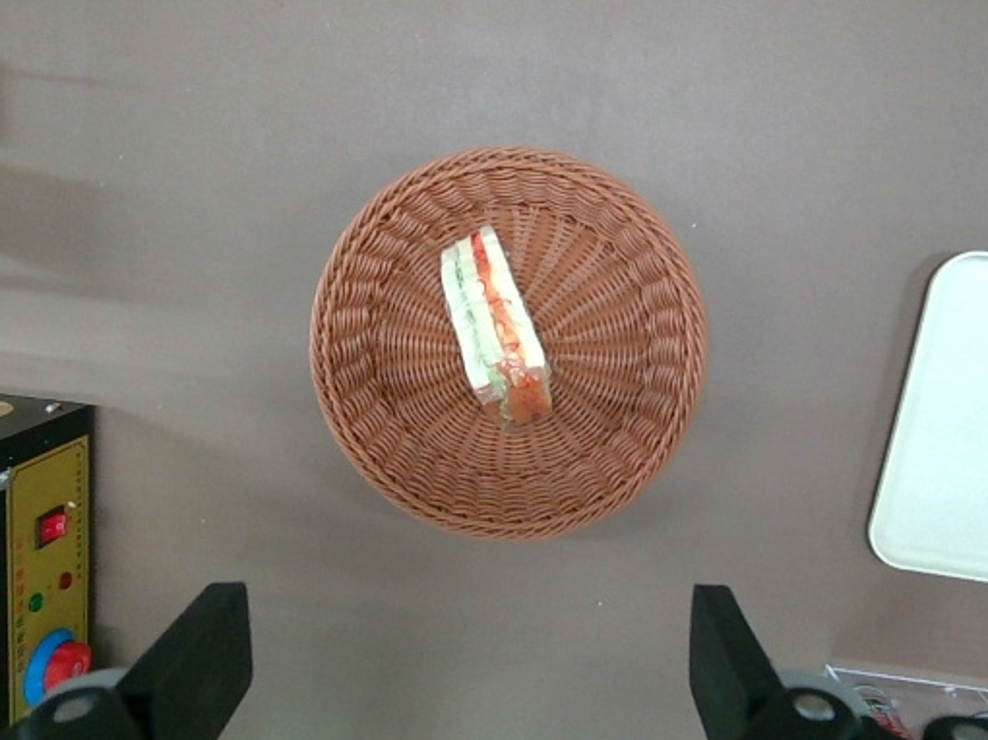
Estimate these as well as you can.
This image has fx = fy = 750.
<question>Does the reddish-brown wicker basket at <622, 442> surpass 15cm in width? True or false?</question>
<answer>true</answer>
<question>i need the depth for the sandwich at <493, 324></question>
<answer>50.4cm</answer>
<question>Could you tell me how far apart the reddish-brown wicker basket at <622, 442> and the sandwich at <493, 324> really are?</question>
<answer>15.8cm</answer>
